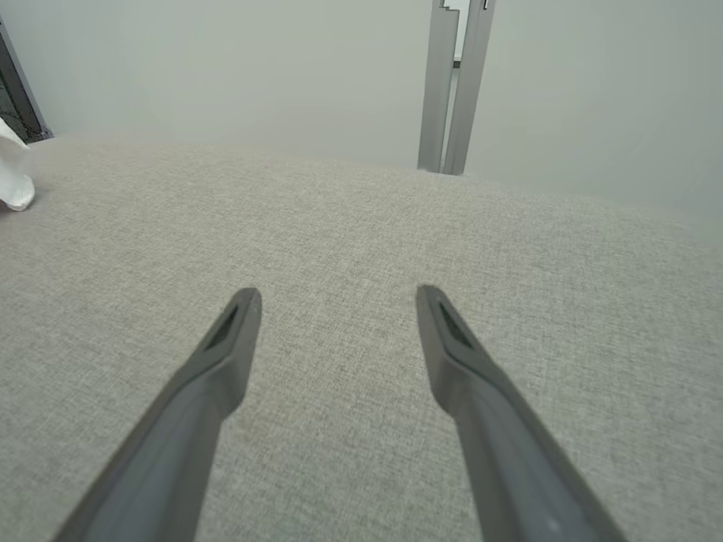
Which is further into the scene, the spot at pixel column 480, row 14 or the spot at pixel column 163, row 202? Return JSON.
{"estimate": "spot at pixel column 480, row 14"}
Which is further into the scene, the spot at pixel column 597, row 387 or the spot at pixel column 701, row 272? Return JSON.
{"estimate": "spot at pixel column 701, row 272"}
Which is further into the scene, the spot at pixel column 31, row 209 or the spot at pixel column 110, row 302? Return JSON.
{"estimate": "spot at pixel column 31, row 209"}
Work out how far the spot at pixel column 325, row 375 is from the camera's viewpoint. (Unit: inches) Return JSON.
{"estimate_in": 6.3}
